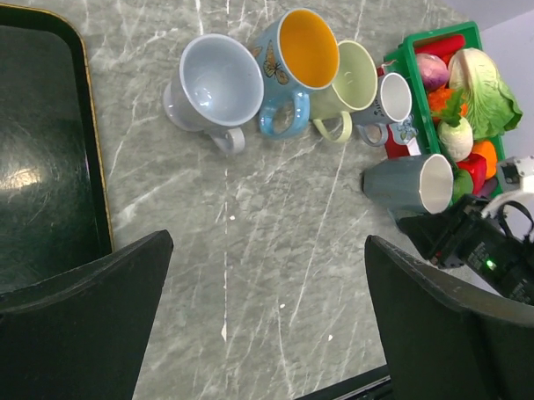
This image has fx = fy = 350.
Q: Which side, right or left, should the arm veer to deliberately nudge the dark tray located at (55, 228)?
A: Left
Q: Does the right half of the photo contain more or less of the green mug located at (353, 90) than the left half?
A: More
